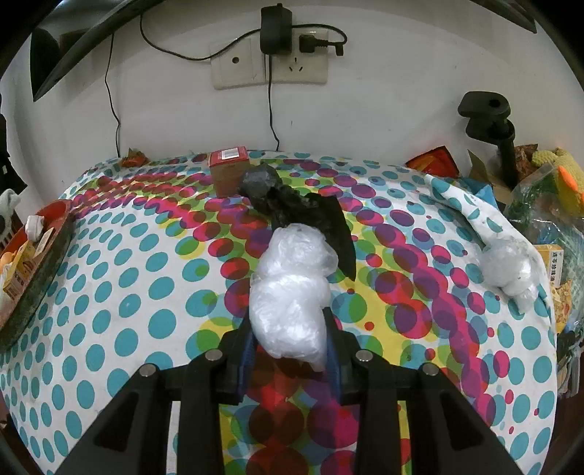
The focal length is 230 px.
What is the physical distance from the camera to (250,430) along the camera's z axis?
0.309 ft

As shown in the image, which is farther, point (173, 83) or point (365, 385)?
point (173, 83)

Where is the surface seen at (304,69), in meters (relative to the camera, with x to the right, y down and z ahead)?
(0.022, -0.247, 0.230)

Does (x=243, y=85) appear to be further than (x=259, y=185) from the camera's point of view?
Yes

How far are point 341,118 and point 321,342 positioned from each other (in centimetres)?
30.5

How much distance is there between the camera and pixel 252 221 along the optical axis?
21.6 cm

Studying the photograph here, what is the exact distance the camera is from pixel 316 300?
0.338 feet

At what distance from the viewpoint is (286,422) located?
98mm

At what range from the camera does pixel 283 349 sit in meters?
0.088

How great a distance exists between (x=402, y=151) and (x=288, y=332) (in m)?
0.326

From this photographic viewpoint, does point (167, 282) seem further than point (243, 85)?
No

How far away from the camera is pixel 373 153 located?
0.996ft

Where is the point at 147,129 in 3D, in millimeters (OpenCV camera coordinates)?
(-280, -244, 332)

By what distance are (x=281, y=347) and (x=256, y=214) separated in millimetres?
160

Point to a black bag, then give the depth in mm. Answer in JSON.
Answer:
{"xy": [292, 205], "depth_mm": 160}

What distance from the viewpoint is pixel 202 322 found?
0.470ft

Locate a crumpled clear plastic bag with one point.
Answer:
[292, 289]

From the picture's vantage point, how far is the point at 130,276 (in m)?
0.173

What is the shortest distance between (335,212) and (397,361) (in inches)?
4.03
